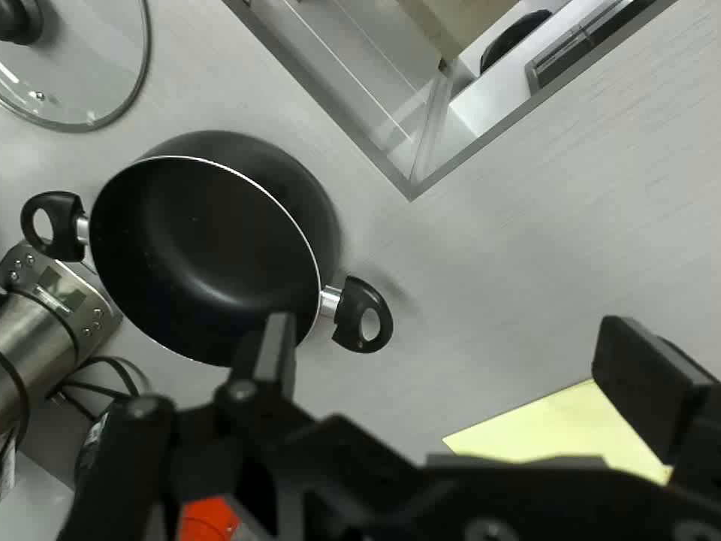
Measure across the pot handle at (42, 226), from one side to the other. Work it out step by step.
Real size ≈ 5.8 cm
Opposite edges: (21, 226), (76, 226)
Apparent size = 76 - 21 = 55 px
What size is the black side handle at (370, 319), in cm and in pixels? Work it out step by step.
Real size ≈ 5.4 cm
Opposite edges: (337, 309), (393, 326)
Apparent size = √((393 - 337)² + (326 - 309)²) = 59 px
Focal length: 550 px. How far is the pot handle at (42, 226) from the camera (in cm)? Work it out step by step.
Depth = focal length · real size / apparent size = 550 · 5.8 / 55 = 58.0 cm
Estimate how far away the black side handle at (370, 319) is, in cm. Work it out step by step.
Depth = focal length · real size / apparent size = 550 · 5.4 / 59 = 50.3 cm
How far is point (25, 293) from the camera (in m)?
0.729
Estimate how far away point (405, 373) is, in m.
0.687
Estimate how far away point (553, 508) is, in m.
0.087
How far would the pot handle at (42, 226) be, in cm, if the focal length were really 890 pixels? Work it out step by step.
Depth = focal length · real size / apparent size = 890 · 5.8 / 55 = 93.9 cm
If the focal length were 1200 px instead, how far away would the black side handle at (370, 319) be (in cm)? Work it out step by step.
Depth = focal length · real size / apparent size = 1200 · 5.4 / 59 = 109.8 cm
